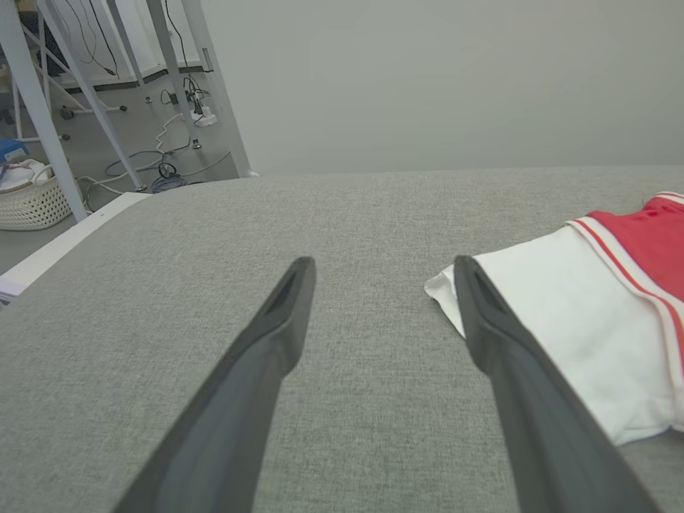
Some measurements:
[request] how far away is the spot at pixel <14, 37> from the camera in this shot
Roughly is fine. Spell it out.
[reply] Seventy-two centimetres
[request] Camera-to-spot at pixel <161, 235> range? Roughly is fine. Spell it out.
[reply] Thirty-two centimetres
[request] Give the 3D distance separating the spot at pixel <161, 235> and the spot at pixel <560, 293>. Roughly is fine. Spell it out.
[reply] Thirty-one centimetres
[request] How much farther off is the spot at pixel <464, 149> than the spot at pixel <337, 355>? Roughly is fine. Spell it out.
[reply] Thirty-eight centimetres
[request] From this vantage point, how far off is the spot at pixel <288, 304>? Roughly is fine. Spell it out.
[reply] Eight centimetres
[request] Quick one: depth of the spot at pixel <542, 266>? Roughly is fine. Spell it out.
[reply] Twenty-one centimetres
